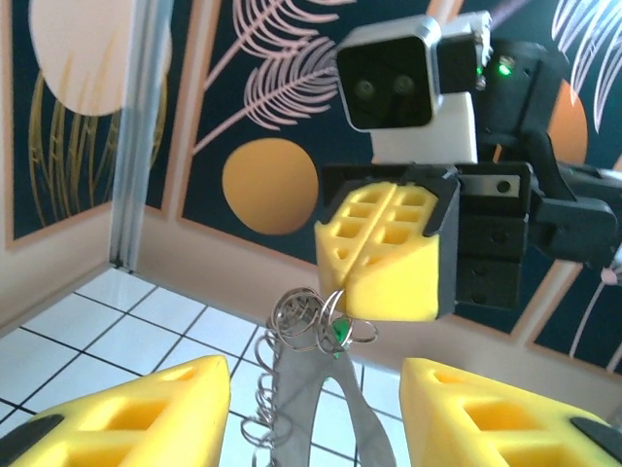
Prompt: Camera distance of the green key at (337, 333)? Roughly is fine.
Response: It's roughly 13cm from the lens.

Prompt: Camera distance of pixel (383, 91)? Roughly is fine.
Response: It's roughly 17cm from the lens.

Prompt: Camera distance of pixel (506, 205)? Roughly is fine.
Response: It's roughly 18cm from the lens.

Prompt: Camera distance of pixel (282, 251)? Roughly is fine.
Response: It's roughly 73cm from the lens.

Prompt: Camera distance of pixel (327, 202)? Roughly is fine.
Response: It's roughly 22cm from the lens.

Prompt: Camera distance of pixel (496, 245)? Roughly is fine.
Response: It's roughly 18cm from the lens.

